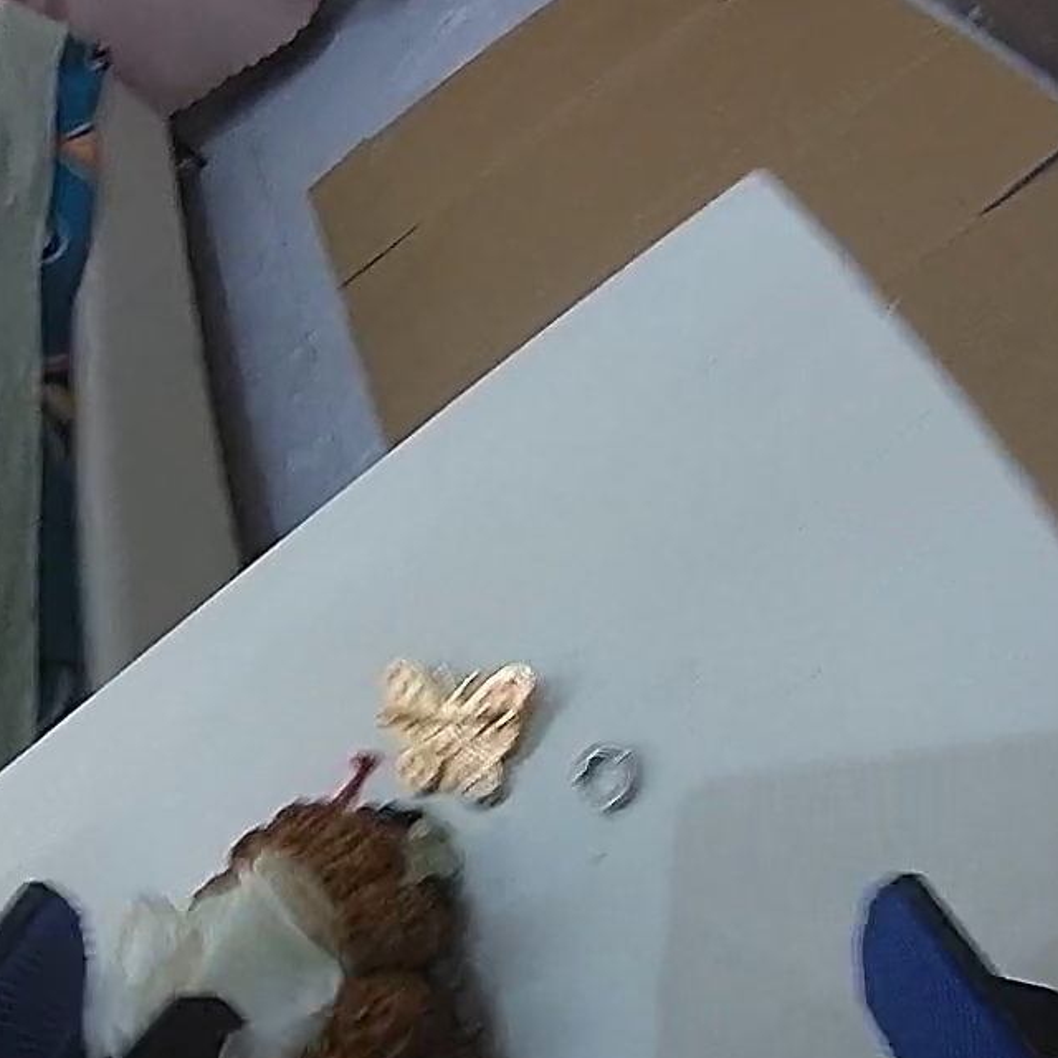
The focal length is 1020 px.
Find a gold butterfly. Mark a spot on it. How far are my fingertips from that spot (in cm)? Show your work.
Where the fingertips would meet: at (477, 891), depth ≈ 12.9 cm
Gold butterfly: at (462, 731), depth ≈ 21.8 cm
Forward = object depth − fingertip depth = 21.8 − 12.9 = 8.9 cm
Right of the fingertips ≈ -0.3 cm
Down from the fingertips ≈ -1.1 cm
Distance = √(forward² + right² + down²) = √(8.9² + (-0.3)² + (-1.1)²) = 9.0 cm
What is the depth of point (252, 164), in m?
1.403
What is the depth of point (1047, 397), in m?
0.596
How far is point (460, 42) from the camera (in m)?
1.198
